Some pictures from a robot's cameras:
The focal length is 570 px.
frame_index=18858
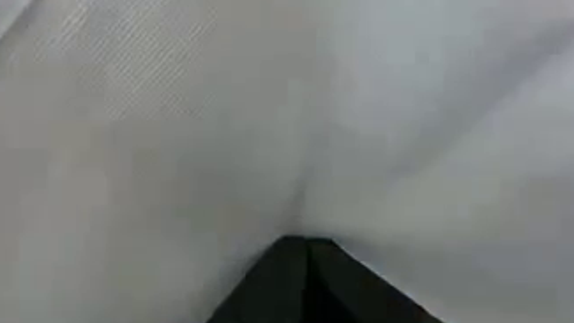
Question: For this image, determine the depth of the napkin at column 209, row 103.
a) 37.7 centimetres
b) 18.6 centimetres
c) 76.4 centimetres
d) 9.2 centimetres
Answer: d) 9.2 centimetres

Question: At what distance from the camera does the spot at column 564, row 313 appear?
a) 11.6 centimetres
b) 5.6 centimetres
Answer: a) 11.6 centimetres

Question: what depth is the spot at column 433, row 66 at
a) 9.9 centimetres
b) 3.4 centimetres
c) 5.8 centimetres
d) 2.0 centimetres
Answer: a) 9.9 centimetres

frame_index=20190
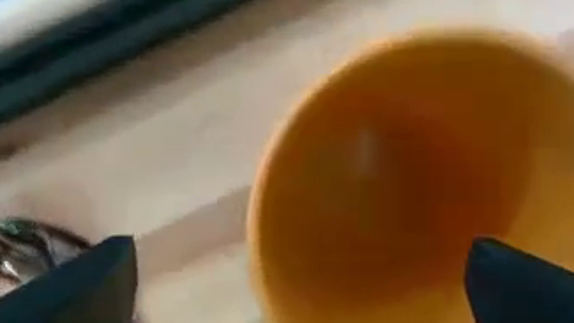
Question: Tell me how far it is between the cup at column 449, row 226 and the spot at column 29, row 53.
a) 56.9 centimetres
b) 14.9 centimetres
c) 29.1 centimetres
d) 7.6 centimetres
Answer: b) 14.9 centimetres

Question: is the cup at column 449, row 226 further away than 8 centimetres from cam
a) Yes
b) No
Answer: a) Yes

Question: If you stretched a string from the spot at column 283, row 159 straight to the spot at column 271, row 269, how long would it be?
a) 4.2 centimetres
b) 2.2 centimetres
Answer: b) 2.2 centimetres

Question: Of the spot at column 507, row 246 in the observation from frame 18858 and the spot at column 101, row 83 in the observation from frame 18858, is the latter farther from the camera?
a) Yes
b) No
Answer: b) No

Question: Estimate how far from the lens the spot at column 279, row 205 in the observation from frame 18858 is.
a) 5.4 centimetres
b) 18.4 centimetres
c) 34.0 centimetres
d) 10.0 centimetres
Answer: d) 10.0 centimetres

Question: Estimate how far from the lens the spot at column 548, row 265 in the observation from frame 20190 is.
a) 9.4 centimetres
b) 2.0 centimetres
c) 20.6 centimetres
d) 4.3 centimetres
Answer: a) 9.4 centimetres

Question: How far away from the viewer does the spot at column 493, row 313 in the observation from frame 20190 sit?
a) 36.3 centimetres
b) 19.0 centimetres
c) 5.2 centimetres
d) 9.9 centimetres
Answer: d) 9.9 centimetres

